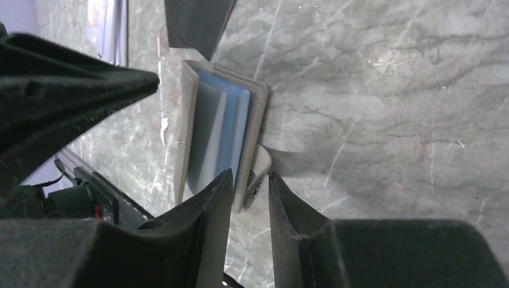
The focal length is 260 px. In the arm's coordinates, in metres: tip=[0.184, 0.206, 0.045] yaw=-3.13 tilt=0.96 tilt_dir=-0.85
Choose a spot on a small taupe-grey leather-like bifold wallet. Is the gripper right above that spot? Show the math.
Small taupe-grey leather-like bifold wallet: at (206, 100)
Spot straight below the gripper: (287, 163)
Error right in the image ~ -0.063 m
Error up in the image ~ 0.041 m
Image right, in the arm's axes = (cos(yaw), sin(yaw)) = (cos(-3.13), sin(-3.13)) = (-1.000, -0.012)
Image up, in the arm's axes = (-sin(yaw), cos(yaw)) = (0.012, -1.000)
Move = error right * image right + error up * image up = -0.063 * (-1.000, -0.012) + 0.041 * (0.012, -1.000) = (0.063, -0.040) m
Goal = tip + move = (0.184, 0.206) + (0.063, -0.040) = (0.247, 0.166) m
Length of the move = sqrt(0.063**2 + (-0.040)**2) = 0.075 m
Lined up (within 0.02 m)? 0.075 >= 0.02, so no
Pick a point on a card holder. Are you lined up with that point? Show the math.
Card holder: at (255, 162)
Spot straight below the gripper: (287, 163)
Error right in the image ~ -0.029 m
Error up in the image ~ -0.005 m
Image right, in the arm's axes = (cos(yaw), sin(yaw)) = (cos(-3.13), sin(-3.13)) = (-1.000, -0.012)
Image up, in the arm's axes = (-sin(yaw), cos(yaw)) = (0.012, -1.000)
Move = error right * image right + error up * image up = -0.029 * (-1.000, -0.012) + (-0.005) * (0.012, -1.000) = (0.029, 0.005) m
Goal = tip + move = (0.184, 0.206) + (0.029, 0.005) = (0.213, 0.211) m
Length of the move = sqrt(0.029**2 + 0.005**2) = 0.029 m
Lined up (within 0.02 m)? 0.029 >= 0.02, so no
